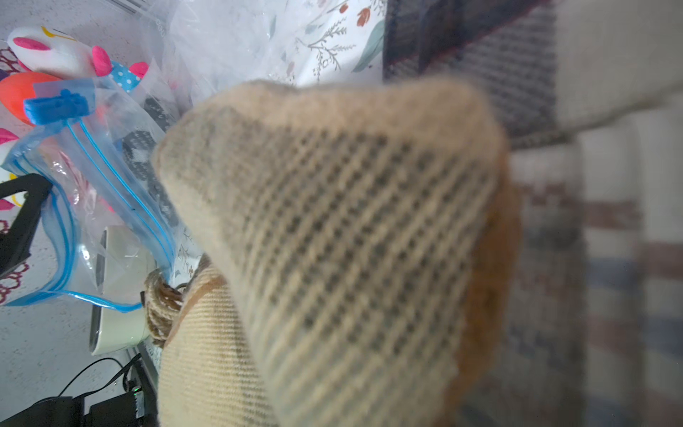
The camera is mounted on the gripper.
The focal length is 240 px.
Tell me how far into the scene the surface at <143, 20> sits, measured from the camera. Measure in m. Answer: The camera is 0.627m from the surface at <143, 20>.
Which of these is closer to the viewer: the surface at <379, 17> or the surface at <284, 37>? Answer: The nearer one is the surface at <379, 17>.
the camera and the surface at <601, 46> more than 0.036m apart? Reply YES or NO. Answer: YES
For this image, is the surface at <124, 58> less than 0.3m away from the camera? Reply YES or NO. Answer: NO
Can you tell how far the surface at <597, 59> is from the camera in m? Answer: Estimated at 0.057m.
camera to the surface at <216, 38> distance pls
Measure in m. Answer: Roughly 0.366m.
If I drew a straight line from the surface at <601, 46> to the surface at <597, 59>, how long would it be in m? Answer: Around 0.003m, point to point.
How far apart are the surface at <379, 17> and the surface at <124, 58> in real space, point to point in m? Answer: The distance is about 0.771m.
